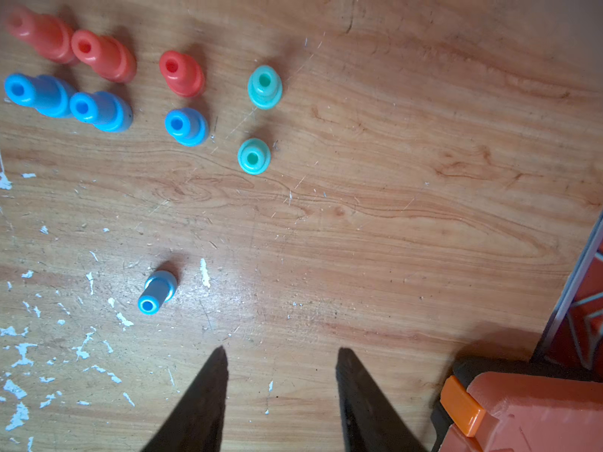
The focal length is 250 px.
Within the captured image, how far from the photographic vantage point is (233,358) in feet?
0.85

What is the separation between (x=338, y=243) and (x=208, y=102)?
159 mm

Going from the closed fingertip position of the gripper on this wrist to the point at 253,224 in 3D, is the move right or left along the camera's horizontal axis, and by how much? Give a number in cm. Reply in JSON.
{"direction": "left", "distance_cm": 3.8}

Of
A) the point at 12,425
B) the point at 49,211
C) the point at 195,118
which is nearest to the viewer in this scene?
the point at 195,118

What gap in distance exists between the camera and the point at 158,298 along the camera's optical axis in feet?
0.65

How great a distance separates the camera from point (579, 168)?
0.26m

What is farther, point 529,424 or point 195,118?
point 529,424

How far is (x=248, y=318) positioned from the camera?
25.1cm

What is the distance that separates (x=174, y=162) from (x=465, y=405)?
0.35 meters

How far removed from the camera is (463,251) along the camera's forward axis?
0.27 meters

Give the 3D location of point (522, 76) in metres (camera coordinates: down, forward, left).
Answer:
(-0.119, 0.227, -0.187)

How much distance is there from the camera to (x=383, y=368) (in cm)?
29.1

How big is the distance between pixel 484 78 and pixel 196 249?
0.932ft

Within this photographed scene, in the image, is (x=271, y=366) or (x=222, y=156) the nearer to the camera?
(x=222, y=156)

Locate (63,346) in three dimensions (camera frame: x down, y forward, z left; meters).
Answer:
(0.109, 0.231, 0.230)

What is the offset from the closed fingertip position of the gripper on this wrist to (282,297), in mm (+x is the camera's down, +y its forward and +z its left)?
(17, 154, 13)

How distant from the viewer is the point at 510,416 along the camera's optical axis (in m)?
0.25

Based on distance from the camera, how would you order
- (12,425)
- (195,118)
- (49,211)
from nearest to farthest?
(195,118) < (49,211) < (12,425)

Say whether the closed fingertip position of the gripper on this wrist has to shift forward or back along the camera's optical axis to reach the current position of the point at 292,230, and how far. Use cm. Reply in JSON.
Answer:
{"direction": "forward", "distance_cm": 13.7}

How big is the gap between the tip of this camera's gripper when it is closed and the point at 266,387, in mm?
215

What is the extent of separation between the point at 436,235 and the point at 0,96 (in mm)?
380

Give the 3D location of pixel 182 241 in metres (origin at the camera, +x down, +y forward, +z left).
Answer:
(0.013, 0.221, 0.108)

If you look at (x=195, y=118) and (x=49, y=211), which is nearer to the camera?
(x=195, y=118)

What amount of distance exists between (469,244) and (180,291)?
0.933ft

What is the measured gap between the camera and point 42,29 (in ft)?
0.47

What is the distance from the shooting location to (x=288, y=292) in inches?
9.83

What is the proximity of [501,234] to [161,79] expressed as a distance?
1.096ft
